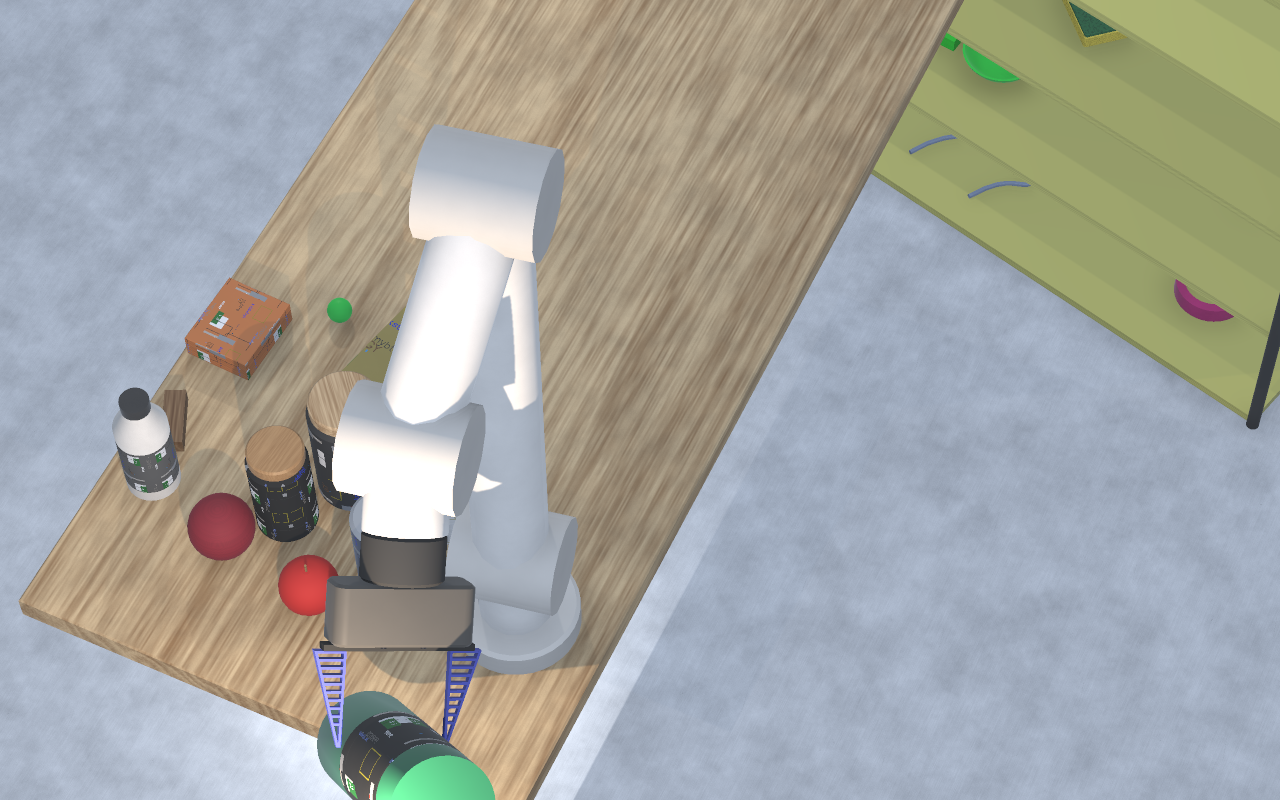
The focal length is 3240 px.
The camera is separated from the bottle at <145, 446> by 3.16 m.
From where the picture was taken, the surface at <165, 641> is about 3.15 m away.
In this image, the depth of the ball at <221, 526> is roughly 3.15 m.
Between the jar at <281, 483> and the surface at <451, 356>, the greater distance from the camera belongs to the jar at <281, 483>.
Checking the surface at <292, 635> against the surface at <825, 546>, the one with less depth is the surface at <292, 635>.
From the lens, the surface at <20, 90> is about 4.59 m away.
The surface at <322, 380> appears at a camera distance of 3.13 m.
